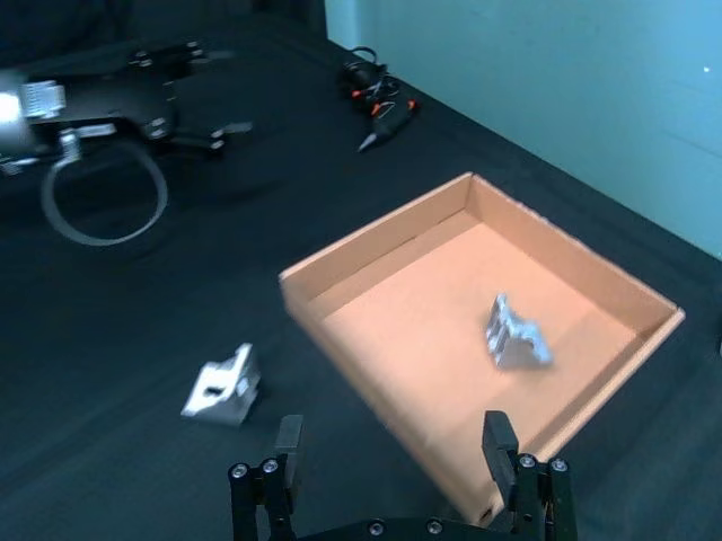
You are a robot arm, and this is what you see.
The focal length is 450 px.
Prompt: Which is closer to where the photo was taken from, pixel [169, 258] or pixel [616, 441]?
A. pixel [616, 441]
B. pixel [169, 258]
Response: A

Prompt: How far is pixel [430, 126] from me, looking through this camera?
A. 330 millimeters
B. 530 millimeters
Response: B

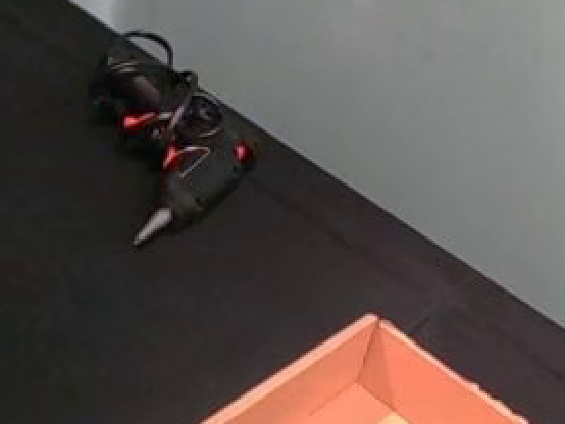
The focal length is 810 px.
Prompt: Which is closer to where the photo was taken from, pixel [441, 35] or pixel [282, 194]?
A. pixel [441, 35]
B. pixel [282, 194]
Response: B

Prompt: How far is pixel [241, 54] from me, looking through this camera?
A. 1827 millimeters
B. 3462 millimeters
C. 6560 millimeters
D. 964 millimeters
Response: D

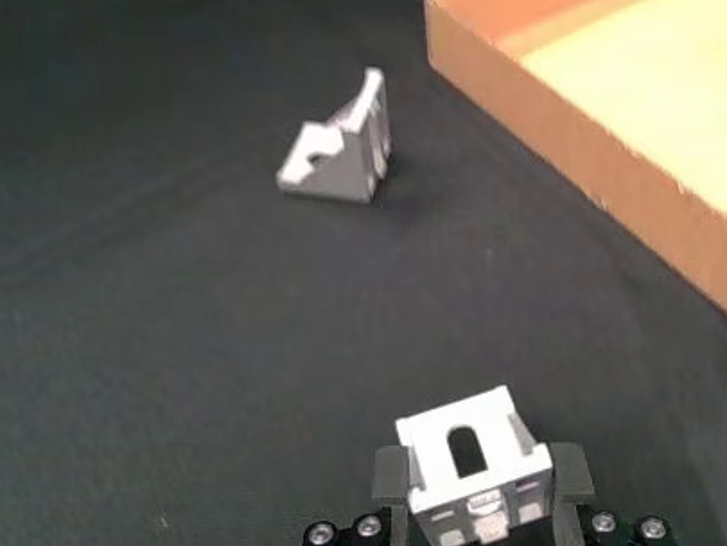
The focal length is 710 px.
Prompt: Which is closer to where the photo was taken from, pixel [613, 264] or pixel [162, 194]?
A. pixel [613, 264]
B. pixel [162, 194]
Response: A

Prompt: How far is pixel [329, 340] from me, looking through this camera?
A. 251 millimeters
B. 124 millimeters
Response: A

